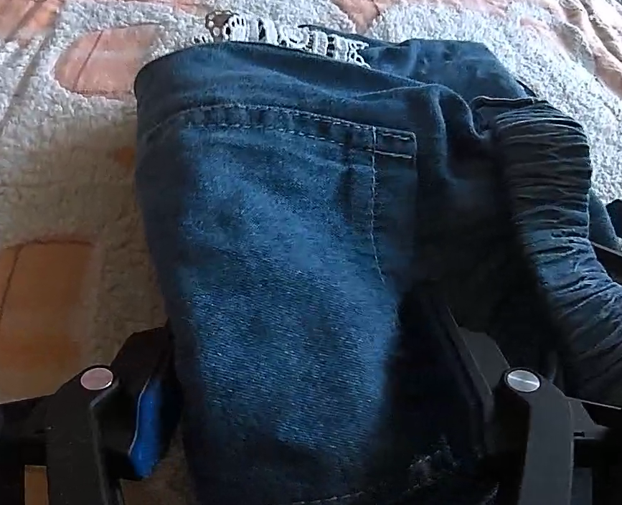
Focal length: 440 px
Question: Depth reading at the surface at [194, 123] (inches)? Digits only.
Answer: 4.2

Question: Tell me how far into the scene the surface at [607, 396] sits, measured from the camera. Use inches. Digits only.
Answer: 3.6

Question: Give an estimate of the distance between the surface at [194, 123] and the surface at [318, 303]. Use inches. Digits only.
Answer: 2.2

